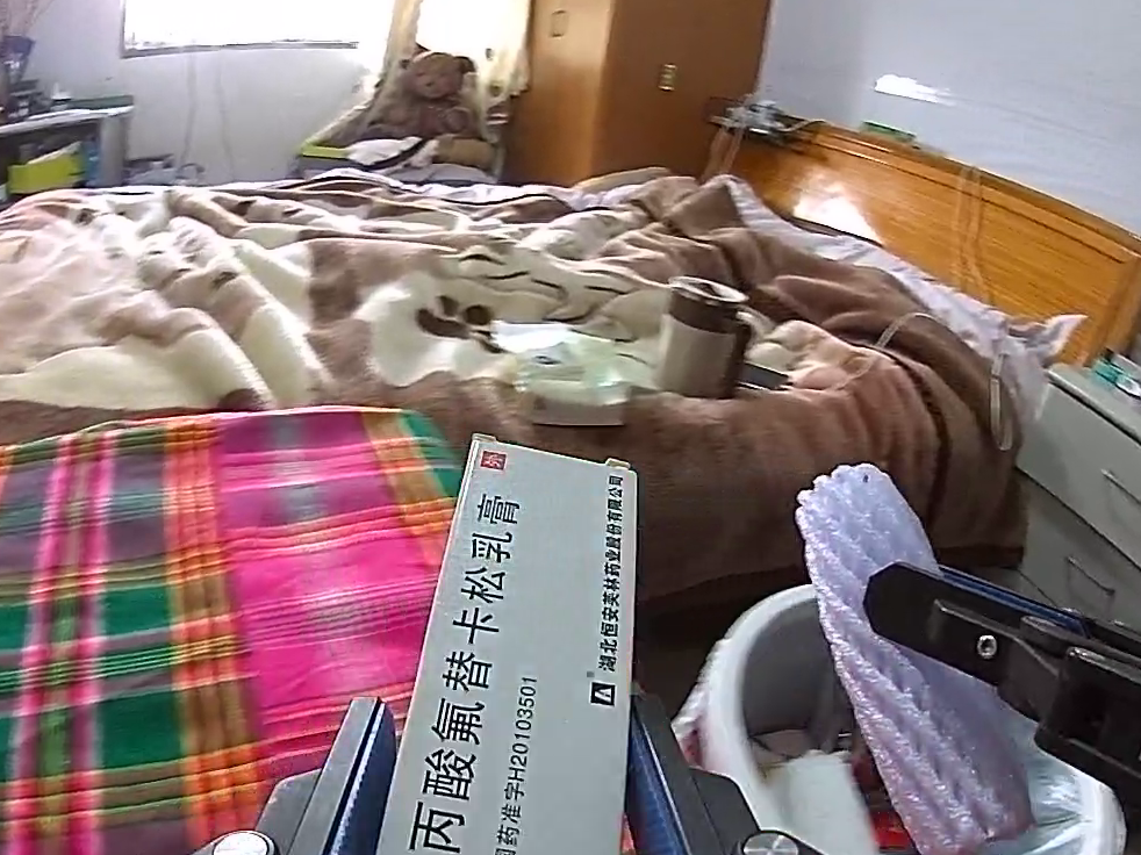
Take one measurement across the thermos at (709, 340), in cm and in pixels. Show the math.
Real span ~ 9.2 cm
Opposite edges: (662, 332), (745, 347)
Apparent span = sqrt((745 - 662)**2 + (347 - 332)**2) = 84 px
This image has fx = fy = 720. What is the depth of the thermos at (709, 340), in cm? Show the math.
Depth = focal length * real span / apparent span = 720 * 9.2 / 84 = 78.9 cm
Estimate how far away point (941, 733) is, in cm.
13.5
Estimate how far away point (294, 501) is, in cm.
38.1
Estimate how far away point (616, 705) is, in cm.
10.8
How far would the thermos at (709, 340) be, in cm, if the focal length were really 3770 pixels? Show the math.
Depth = focal length * real span / apparent span = 3770 * 9.2 / 84 = 412.9 cm
